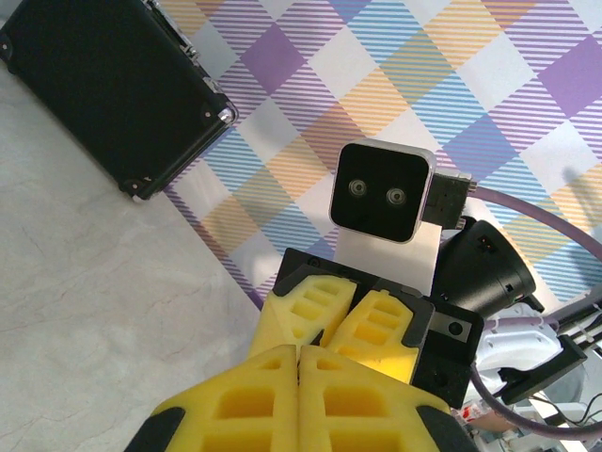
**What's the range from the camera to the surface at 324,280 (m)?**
0.154 m.

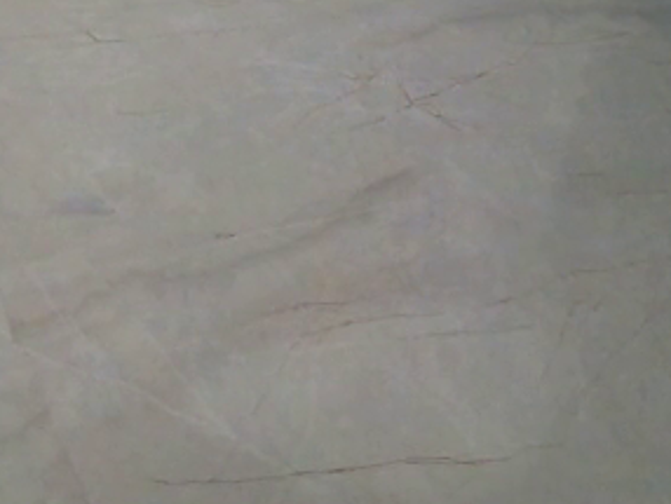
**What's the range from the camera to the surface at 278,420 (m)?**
0.176 m.

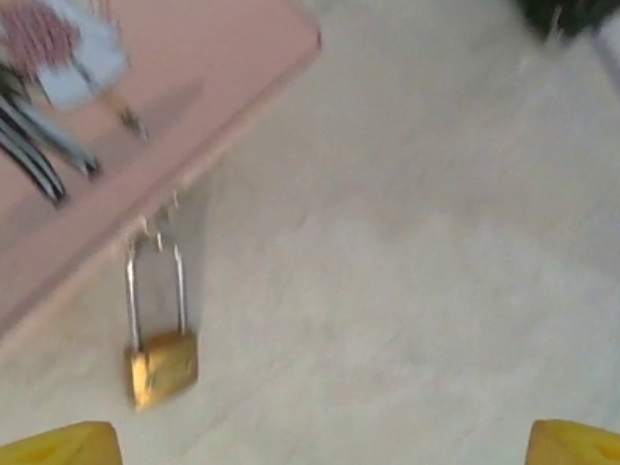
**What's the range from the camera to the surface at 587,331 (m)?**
0.433 m.

